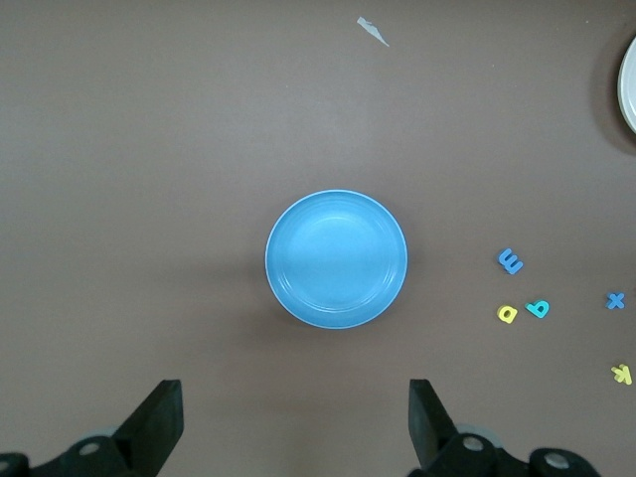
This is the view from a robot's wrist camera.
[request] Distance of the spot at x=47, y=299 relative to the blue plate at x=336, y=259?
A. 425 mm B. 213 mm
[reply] A
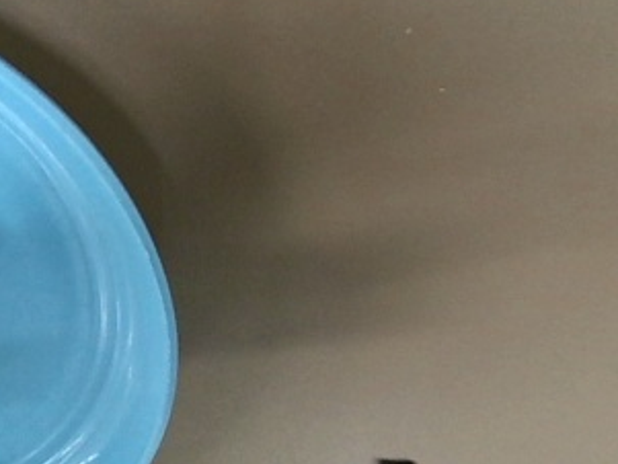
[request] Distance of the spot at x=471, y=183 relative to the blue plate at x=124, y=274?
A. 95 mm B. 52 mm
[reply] A
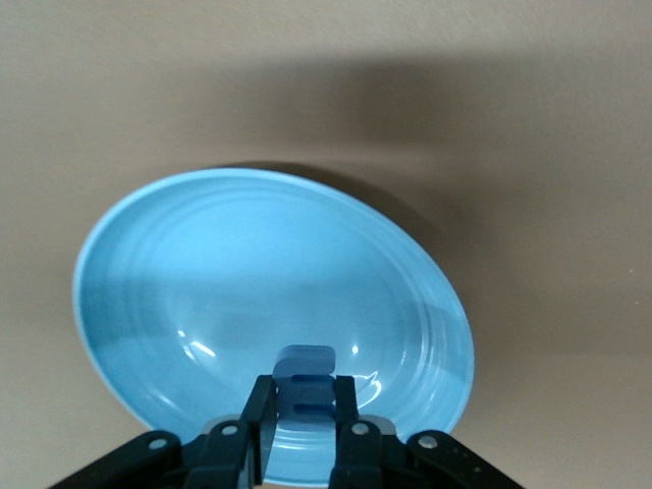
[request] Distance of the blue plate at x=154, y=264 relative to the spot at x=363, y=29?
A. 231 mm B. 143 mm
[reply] B
